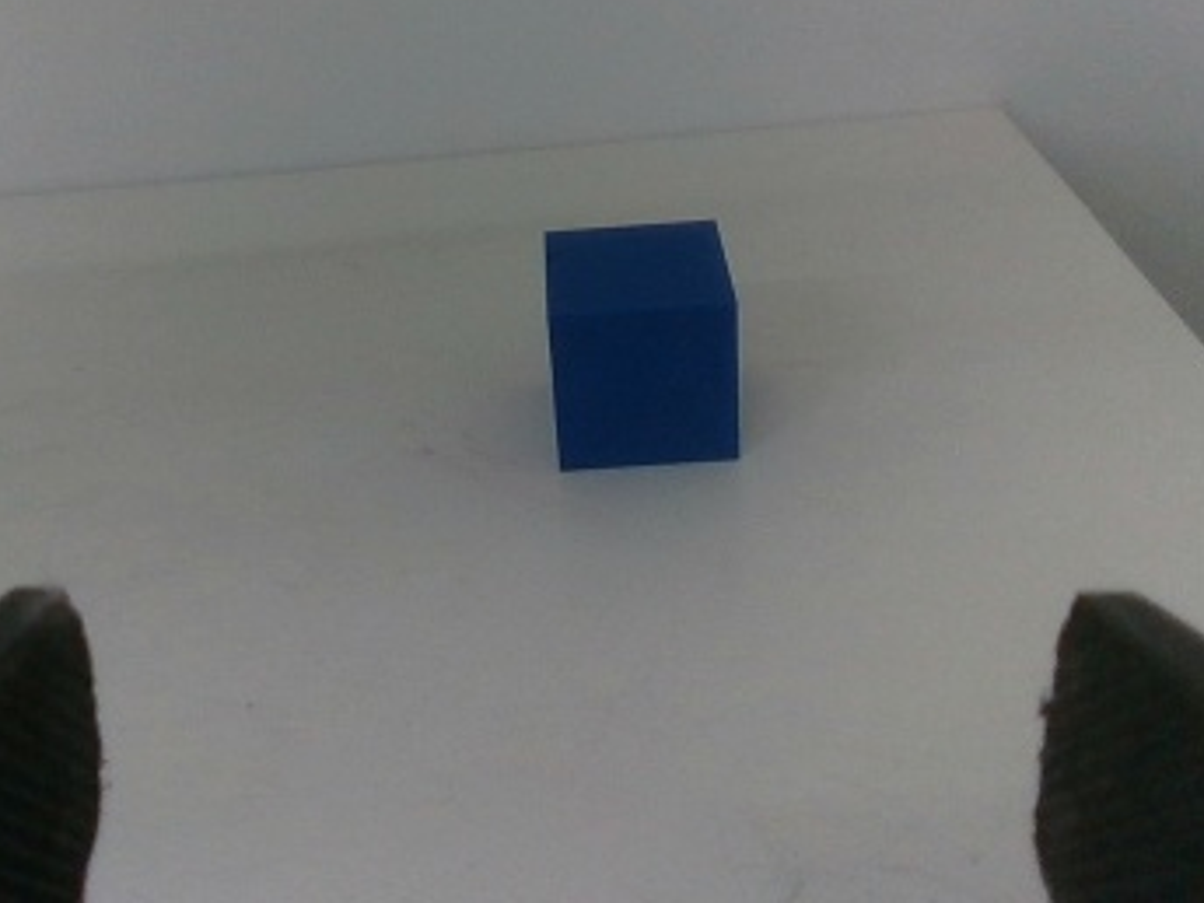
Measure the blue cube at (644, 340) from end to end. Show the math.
Actual size ≈ 7.1 cm
Opposite edges: (637, 224), (652, 462)
Size in pixels = √((652 − 637)² + (462 − 224)²) = 238 px
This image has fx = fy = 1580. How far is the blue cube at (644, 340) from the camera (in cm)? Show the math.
Distance from the camera = focal length × actual size / size in pixels = 1580 × 7.1 / 238 = 47.1 cm
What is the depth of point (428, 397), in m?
0.495
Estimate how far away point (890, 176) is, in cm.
62.1
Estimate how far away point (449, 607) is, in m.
0.401
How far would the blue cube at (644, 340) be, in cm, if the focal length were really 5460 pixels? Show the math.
Distance from the camera = focal length × actual size / size in pixels = 5460 × 7.1 / 238 = 162.9 cm
